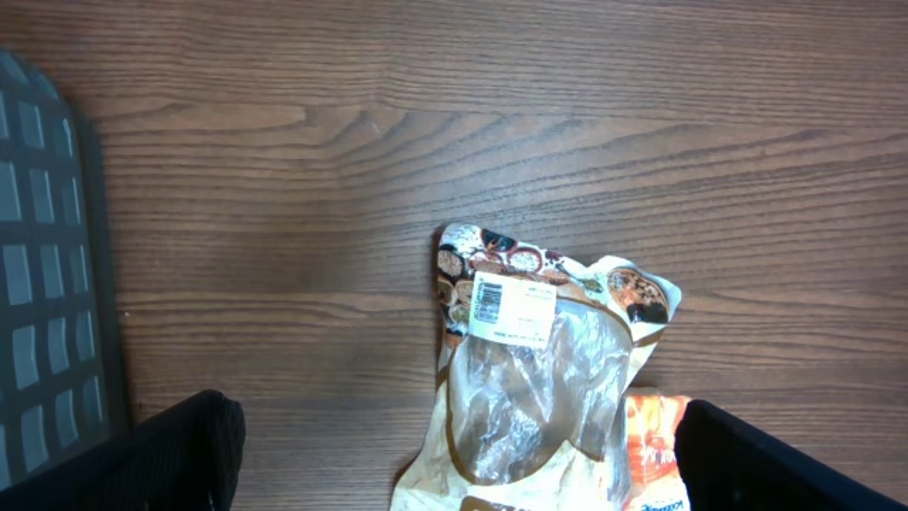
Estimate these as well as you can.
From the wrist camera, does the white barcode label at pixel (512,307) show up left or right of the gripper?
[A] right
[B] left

[A] right

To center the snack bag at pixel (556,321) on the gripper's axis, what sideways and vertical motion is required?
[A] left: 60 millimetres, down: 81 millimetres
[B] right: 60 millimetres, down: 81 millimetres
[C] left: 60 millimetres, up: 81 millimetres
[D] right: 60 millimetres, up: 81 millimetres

[B] right: 60 millimetres, down: 81 millimetres

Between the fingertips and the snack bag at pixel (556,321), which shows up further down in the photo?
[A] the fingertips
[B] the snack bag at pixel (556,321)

[A] the fingertips

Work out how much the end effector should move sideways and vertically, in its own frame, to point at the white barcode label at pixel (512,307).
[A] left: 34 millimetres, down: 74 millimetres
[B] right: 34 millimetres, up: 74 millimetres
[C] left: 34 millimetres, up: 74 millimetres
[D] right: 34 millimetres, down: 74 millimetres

[D] right: 34 millimetres, down: 74 millimetres

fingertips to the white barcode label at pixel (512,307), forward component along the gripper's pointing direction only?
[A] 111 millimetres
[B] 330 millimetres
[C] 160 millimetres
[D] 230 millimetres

[C] 160 millimetres

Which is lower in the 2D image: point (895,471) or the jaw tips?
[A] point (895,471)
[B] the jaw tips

[A] point (895,471)

